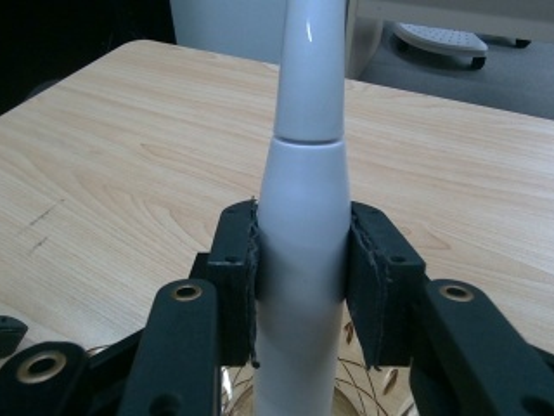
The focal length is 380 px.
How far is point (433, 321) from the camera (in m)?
0.065
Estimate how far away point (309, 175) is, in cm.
8.5
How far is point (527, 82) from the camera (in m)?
1.548
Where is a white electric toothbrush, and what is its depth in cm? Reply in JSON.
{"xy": [305, 191], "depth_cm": 8.6}
